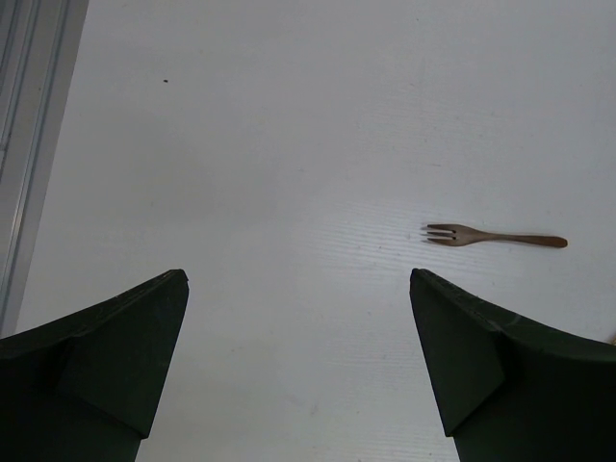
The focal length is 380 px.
remaining stroke from fingertips to the fork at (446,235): 6.8 inches
the fork L/R of the jaws: Right
